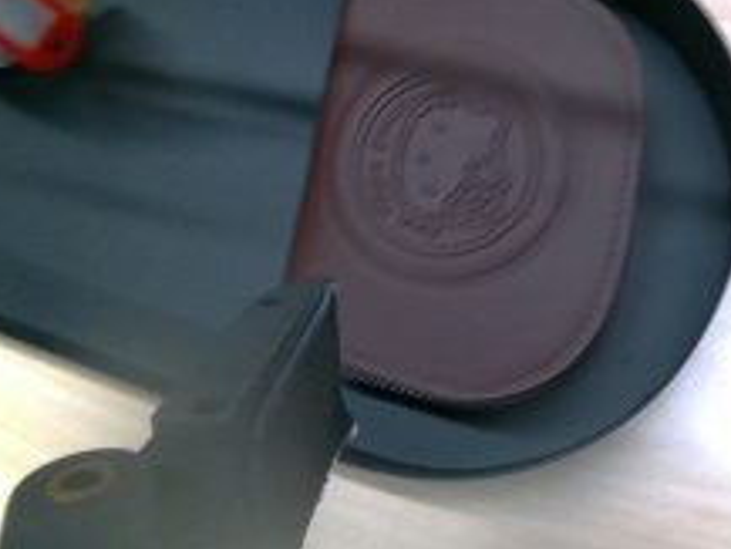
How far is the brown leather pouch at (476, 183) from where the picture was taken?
approximately 19.7 centimeters
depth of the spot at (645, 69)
approximately 19.8 centimeters
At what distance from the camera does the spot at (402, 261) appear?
approximately 20.0 centimeters
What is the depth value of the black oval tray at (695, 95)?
approximately 19.2 centimeters
